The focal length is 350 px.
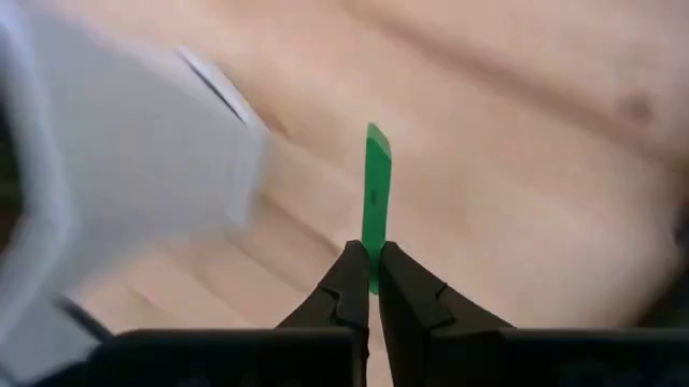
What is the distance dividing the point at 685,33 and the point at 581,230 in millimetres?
98

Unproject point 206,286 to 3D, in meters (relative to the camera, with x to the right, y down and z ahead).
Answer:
(-0.103, 0.070, 0.265)

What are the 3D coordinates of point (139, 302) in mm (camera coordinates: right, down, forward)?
(-168, 90, 289)

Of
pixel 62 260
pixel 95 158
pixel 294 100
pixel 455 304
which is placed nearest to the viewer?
pixel 455 304

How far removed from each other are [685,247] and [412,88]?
152 millimetres

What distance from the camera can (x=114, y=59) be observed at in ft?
0.874

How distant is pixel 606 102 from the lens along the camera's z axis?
168 millimetres

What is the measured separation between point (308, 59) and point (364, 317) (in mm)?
187

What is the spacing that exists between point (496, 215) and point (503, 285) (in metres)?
0.039

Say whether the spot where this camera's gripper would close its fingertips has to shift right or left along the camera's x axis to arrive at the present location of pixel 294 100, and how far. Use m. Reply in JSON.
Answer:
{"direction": "left", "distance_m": 0.040}

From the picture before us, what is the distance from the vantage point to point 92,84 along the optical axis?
0.277m

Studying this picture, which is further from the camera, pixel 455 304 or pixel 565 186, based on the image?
pixel 565 186

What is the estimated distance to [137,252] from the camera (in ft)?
0.930

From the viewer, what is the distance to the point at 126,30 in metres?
0.260

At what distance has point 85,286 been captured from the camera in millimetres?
310

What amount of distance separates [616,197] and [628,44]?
2.84 inches

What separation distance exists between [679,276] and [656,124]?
0.241ft

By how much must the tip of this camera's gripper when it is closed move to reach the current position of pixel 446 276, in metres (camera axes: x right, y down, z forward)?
(0.051, 0.029, 0.094)

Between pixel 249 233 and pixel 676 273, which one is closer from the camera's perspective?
pixel 676 273

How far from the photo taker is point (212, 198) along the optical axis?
9.97 inches

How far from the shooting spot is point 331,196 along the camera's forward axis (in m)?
0.223

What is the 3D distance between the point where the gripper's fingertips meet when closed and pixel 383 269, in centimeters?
1.8

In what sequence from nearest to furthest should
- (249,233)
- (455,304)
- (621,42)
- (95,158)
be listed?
(455,304)
(621,42)
(249,233)
(95,158)

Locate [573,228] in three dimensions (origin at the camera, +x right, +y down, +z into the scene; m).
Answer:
(0.119, 0.017, 0.179)

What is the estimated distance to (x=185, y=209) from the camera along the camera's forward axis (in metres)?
0.262

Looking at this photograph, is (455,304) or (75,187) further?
(75,187)

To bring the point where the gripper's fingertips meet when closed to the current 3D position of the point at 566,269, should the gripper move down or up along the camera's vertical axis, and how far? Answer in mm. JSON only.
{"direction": "down", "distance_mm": 20}
